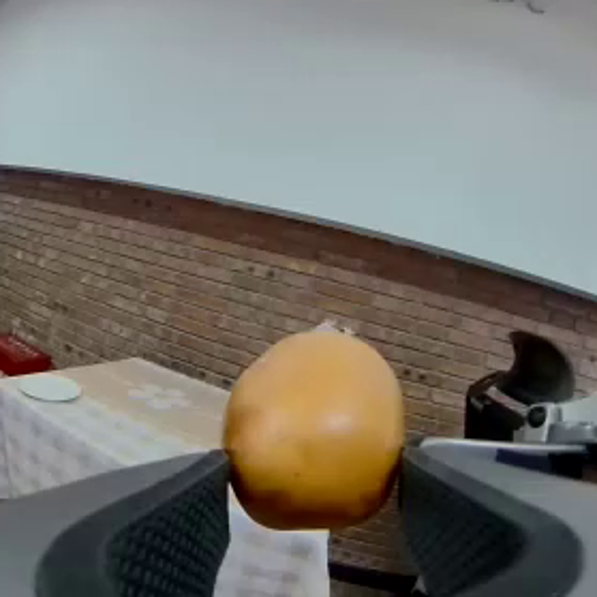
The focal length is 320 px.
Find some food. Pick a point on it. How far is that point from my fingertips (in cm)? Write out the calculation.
Where the fingertips would meet: pixel (338, 440), depth ≈ 11.0 cm
Food: pixel (313, 416), depth ≈ 10.7 cm
Forward = object depth - fingertip depth = 10.7 - 11.0 = -0.3 cm
Right of the fingertips ≈ -0.9 cm
Down from the fingertips ≈ -1.1 cm
Straight-line distance = √(forward² + right² + down²) = √((-0.3)² + (-0.9)² + (-1.1)²) = 1.5 cm
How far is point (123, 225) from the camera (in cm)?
137.0
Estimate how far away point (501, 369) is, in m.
1.16
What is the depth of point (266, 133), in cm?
119.0
